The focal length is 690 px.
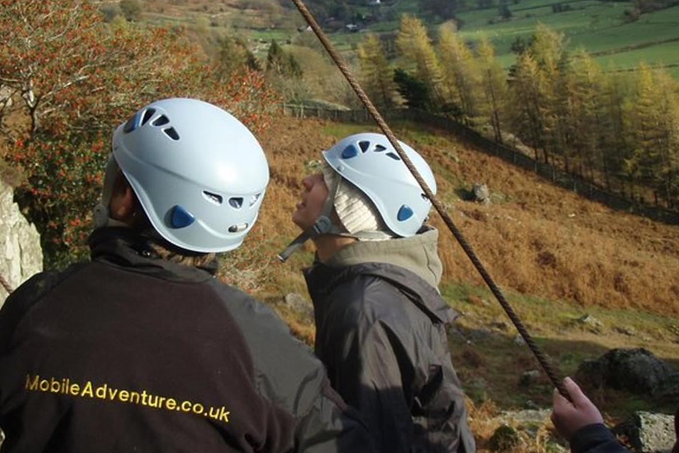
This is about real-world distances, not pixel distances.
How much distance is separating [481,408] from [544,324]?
11102 mm

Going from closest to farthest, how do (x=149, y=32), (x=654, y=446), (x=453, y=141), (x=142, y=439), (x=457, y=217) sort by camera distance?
(x=142, y=439) < (x=654, y=446) < (x=149, y=32) < (x=457, y=217) < (x=453, y=141)

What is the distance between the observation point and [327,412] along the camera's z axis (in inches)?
90.6

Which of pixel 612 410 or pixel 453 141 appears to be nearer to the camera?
pixel 612 410

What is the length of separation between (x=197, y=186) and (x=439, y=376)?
1415 millimetres

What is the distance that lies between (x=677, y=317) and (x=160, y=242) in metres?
29.1

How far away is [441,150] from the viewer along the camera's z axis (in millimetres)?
49048

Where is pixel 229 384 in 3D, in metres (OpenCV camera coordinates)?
(-0.33, 0.47, 2.05)

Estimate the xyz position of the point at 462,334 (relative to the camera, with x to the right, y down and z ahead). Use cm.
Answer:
(384, 339, 2204)

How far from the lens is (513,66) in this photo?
5778 cm

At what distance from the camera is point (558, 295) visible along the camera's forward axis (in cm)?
2844

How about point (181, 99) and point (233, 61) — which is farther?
point (233, 61)

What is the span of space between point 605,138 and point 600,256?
21.1 meters

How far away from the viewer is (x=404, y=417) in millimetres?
2849

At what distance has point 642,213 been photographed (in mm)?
44338

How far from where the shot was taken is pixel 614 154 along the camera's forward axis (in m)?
49.0

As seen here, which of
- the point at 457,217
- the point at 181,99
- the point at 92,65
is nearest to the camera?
the point at 181,99

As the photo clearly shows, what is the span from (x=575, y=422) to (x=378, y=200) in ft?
4.64

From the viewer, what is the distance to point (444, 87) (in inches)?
2338

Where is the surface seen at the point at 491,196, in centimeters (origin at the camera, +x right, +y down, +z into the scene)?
(922, -182, 4252)

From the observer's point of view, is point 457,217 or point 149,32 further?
point 457,217

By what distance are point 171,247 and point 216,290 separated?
0.88ft

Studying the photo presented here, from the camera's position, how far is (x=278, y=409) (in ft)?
7.06
